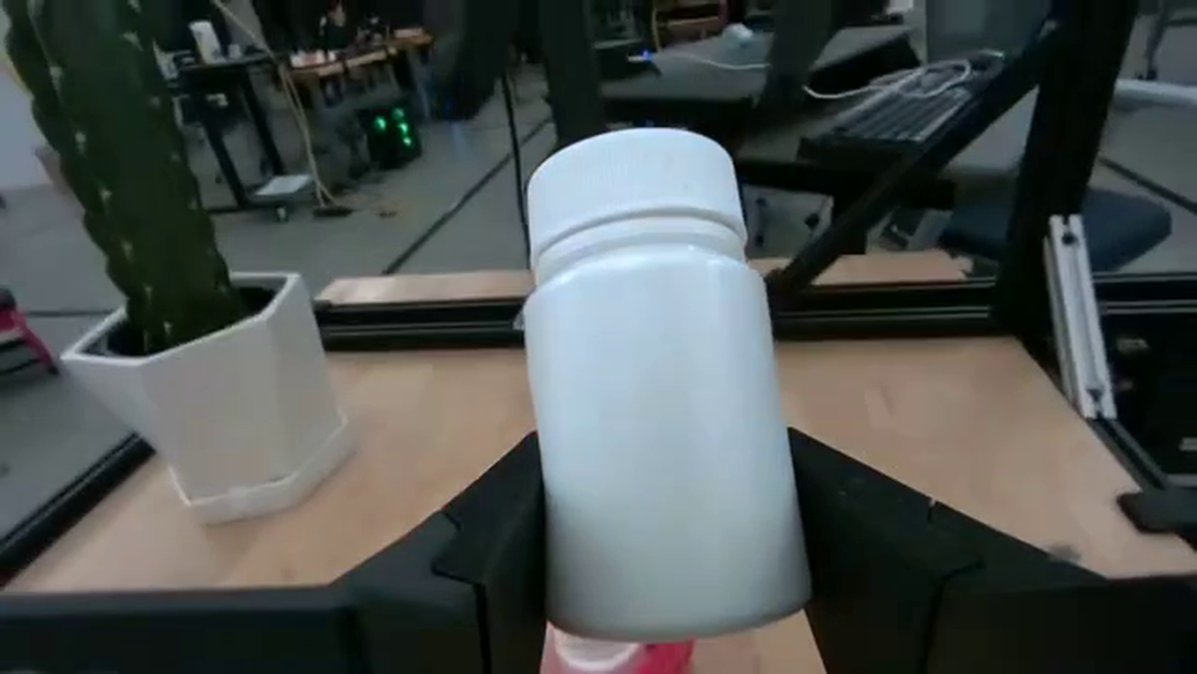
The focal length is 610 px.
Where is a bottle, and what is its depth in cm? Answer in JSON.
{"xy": [670, 495], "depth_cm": 7.6}
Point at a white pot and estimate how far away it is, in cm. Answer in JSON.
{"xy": [227, 399], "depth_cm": 38.6}
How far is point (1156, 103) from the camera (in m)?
1.463
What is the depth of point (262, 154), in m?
4.307
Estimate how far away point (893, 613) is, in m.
0.067
